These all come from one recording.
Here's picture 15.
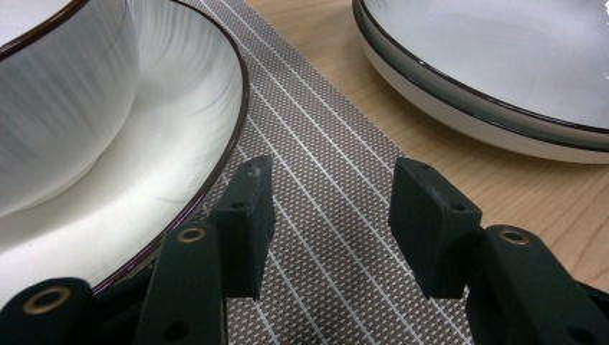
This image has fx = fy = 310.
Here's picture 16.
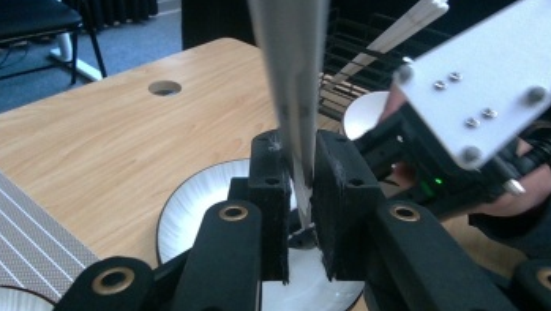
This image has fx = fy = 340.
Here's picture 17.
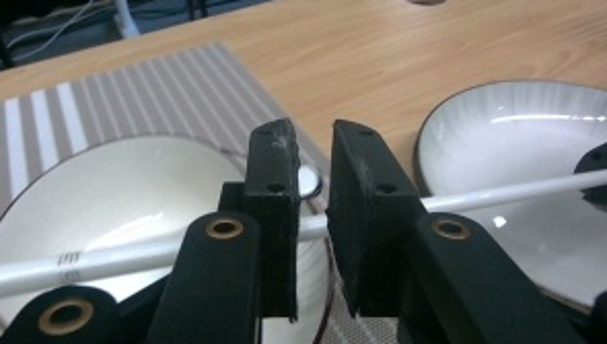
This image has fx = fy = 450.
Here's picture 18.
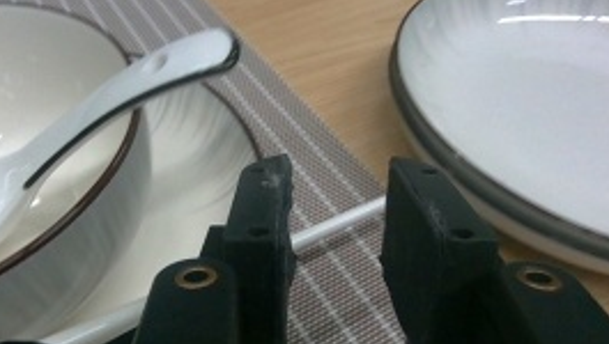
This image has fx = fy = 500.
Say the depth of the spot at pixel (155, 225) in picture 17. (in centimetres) 23.3 cm
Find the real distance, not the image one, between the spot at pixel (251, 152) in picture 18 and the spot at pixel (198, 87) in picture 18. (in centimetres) 4.4 cm
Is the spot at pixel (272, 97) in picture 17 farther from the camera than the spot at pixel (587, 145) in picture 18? yes
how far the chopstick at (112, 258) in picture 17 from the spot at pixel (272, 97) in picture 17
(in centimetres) 28.9 cm
